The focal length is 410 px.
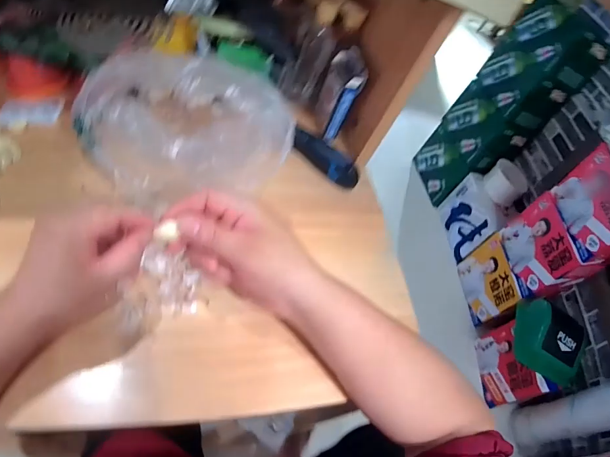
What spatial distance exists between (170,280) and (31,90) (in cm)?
31.6

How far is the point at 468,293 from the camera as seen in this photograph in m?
1.458

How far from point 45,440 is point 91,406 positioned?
2.426 ft

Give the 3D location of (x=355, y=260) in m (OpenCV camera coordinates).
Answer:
(0.053, 0.033, 0.426)

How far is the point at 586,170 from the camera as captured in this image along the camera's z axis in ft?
3.303

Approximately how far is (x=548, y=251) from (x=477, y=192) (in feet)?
1.321

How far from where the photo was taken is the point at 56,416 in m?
0.250

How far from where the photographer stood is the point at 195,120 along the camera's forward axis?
0.452 m

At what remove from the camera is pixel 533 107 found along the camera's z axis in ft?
4.218

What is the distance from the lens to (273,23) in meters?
0.456

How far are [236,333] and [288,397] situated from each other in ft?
0.237

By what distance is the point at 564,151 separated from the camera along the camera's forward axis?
127.3cm

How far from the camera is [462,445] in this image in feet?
0.924

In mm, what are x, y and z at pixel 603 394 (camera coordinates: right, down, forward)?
(967, 461, 936)

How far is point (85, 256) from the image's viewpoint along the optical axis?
0.757ft

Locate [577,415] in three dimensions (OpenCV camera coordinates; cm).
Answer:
(91.0, 54.9, 98.5)
